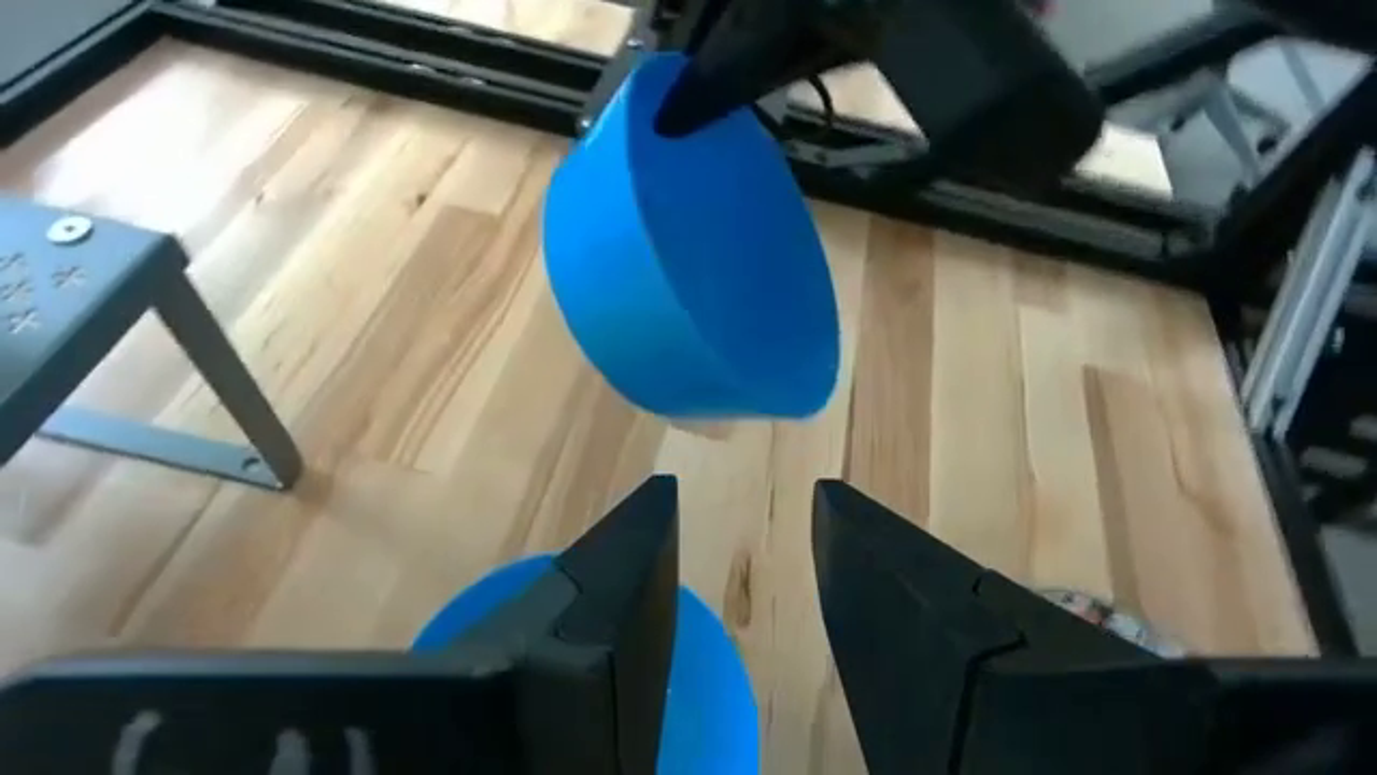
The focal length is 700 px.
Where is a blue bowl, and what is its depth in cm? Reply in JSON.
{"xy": [743, 289], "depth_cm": 26.9}
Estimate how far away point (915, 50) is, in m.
0.148
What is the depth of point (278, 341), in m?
0.339
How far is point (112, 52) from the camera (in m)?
0.436
